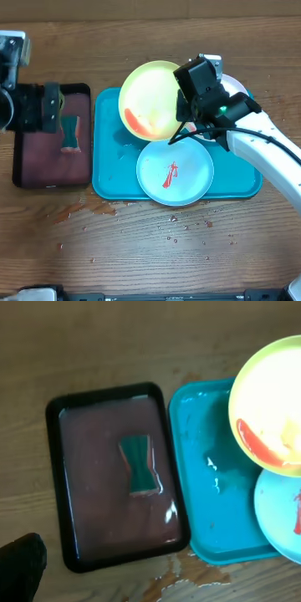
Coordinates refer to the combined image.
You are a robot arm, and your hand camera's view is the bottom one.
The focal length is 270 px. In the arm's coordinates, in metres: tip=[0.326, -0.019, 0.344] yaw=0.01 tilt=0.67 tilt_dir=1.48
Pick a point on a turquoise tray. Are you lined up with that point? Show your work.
Turquoise tray: at (199, 476)
Spot straight below the gripper: (156, 519)
Offset right in the picture: about 0.070 m
Offset up in the picture: about 0.070 m
Picture right, in the arm's axes = (cos(yaw), sin(yaw)) = (cos(0.01), sin(0.01)) = (1.000, 0.010)
Picture up, in the arm's axes = (-sin(yaw), cos(yaw)) = (-0.010, 1.000)
Move = offset right * picture right + offset up * picture up = 0.070 * (1.000, 0.010) + 0.070 * (-0.010, 1.000) = (0.069, 0.071) m
New position = tip + move = (0.326, -0.019) + (0.069, 0.071) = (0.395, 0.052) m
Length of the move = sqrt(0.069^2 + 0.071^2) = 0.099 m
Lined up (within 0.02 m)? 0.099 >= 0.02, so no
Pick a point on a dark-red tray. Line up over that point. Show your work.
Dark-red tray: at (88, 519)
Spot straight below the gripper: (156, 519)
Offset right in the picture: about -0.107 m
Offset up in the picture: about -0.002 m
Picture right, in the arm's axes = (cos(yaw), sin(yaw)) = (cos(0.01), sin(0.01)) = (1.000, 0.010)
Picture up, in the arm's axes = (-sin(yaw), cos(yaw)) = (-0.010, 1.000)
Move = offset right * picture right + offset up * picture up = -0.107 * (1.000, 0.010) + (-0.002) * (-0.010, 1.000) = (-0.107, -0.003) m
New position = tip + move = (0.326, -0.019) + (-0.107, -0.003) = (0.219, -0.022) m
Length of the move = sqrt((-0.107)^2 + (-0.003)^2) = 0.107 m
Lined up already (within 0.02 m)? 0.107 >= 0.02, so no
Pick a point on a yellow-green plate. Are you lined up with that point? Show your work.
Yellow-green plate: at (300, 401)
Spot straight below the gripper: (156, 519)
Offset right in the picture: about 0.189 m
Offset up in the picture: about 0.161 m
Picture right, in the arm's axes = (cos(yaw), sin(yaw)) = (cos(0.01), sin(0.01)) = (1.000, 0.010)
Picture up, in the arm's axes = (-sin(yaw), cos(yaw)) = (-0.010, 1.000)
Move = offset right * picture right + offset up * picture up = 0.189 * (1.000, 0.010) + 0.161 * (-0.010, 1.000) = (0.187, 0.163) m
New position = tip + move = (0.326, -0.019) + (0.187, 0.163) = (0.513, 0.144) m
Length of the move = sqrt(0.187^2 + 0.163^2) = 0.248 m
Lined up (within 0.02 m)? 0.248 >= 0.02, so no
